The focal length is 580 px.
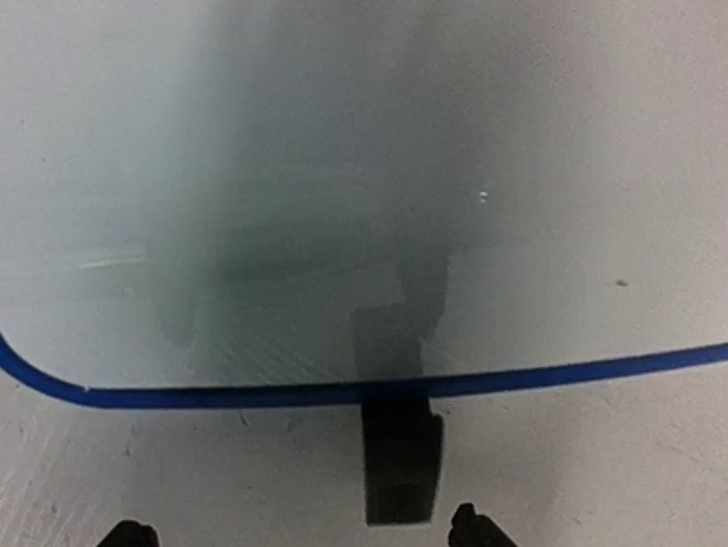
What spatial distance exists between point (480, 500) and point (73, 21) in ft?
0.551

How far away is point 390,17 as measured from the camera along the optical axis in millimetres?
151

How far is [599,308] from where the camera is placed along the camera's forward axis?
0.451 ft

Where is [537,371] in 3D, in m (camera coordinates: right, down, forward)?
(0.041, 0.023, 0.132)

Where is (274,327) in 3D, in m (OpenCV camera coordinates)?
(-0.020, 0.012, 0.128)

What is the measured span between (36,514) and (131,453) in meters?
0.029

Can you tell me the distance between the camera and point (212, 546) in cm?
11.5

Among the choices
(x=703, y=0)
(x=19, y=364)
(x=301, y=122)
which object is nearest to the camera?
(x=19, y=364)

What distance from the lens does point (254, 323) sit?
0.420 feet

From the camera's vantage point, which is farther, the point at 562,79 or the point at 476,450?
the point at 562,79

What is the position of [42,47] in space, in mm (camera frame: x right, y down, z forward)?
(-91, -65, 139)

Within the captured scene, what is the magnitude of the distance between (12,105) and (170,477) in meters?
0.108

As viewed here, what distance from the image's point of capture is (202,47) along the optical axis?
143 millimetres

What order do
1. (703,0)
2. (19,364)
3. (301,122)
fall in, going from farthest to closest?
(703,0) > (301,122) > (19,364)

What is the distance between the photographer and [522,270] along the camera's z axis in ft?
0.452

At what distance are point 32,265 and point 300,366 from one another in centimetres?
7.0

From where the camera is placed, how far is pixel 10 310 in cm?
12.2

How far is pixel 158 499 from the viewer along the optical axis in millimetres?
116

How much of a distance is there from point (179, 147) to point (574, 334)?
0.107 m

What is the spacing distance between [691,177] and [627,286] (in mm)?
43

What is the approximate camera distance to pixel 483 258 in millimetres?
137

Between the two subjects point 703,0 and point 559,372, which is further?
point 703,0

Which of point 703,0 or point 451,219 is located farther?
point 703,0
